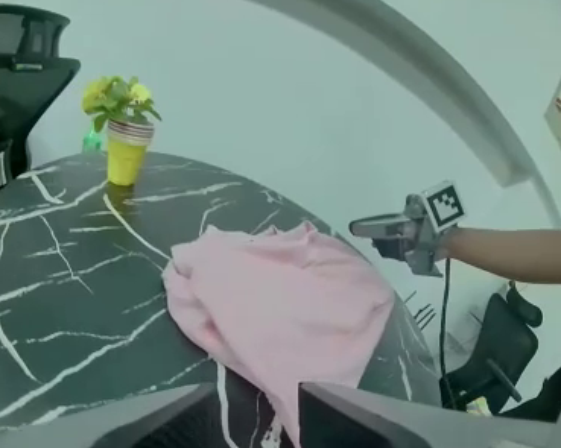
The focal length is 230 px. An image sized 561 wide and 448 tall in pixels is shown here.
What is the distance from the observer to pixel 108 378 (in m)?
0.109

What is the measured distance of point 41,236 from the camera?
6.77 inches

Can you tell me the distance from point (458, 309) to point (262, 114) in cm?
150.9

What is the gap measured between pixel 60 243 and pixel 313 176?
94.9 cm

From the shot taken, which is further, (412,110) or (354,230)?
(412,110)

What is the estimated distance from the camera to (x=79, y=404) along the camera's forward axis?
0.083 meters

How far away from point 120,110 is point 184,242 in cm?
22.1

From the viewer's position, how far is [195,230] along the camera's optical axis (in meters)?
0.334

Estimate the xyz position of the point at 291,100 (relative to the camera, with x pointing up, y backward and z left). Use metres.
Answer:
(0.496, -0.907, -0.049)

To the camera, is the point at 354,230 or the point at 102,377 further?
the point at 354,230

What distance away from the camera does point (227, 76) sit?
2.831ft

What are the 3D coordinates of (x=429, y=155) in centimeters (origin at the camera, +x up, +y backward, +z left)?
(33.0, -98.2, -67.4)

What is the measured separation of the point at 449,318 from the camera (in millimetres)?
1199

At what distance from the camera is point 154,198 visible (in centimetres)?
35.4

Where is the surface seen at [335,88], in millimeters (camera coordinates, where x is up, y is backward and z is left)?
(544, -889, -223)

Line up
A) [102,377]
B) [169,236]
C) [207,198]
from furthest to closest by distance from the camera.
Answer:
[207,198] → [169,236] → [102,377]

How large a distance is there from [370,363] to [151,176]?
19.49 inches

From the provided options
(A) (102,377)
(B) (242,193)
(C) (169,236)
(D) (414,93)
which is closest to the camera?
(A) (102,377)

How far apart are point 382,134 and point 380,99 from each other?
14.4 cm

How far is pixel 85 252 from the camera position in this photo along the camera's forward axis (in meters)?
0.190

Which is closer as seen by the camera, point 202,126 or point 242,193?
point 242,193

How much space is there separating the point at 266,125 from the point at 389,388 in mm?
952

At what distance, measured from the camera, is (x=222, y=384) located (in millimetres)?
153
